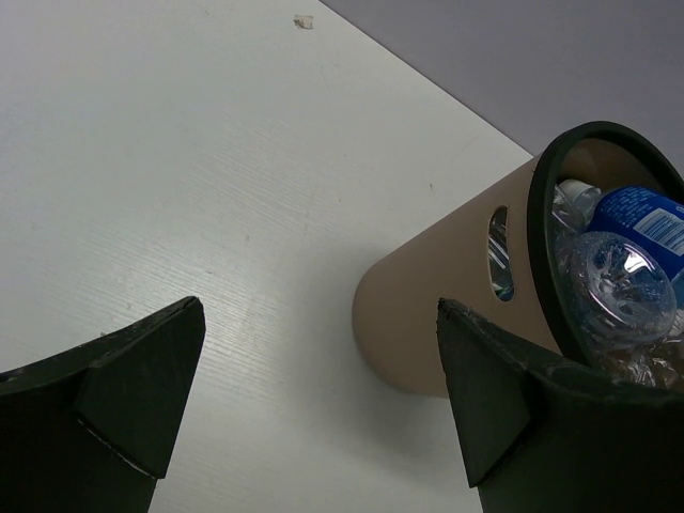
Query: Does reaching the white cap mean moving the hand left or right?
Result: Right
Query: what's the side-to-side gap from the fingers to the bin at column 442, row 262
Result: 3.4 inches to the right
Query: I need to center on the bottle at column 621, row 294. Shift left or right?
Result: Right
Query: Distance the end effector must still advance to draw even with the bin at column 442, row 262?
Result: 4.6 inches
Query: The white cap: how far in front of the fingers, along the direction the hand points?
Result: 5.9 inches
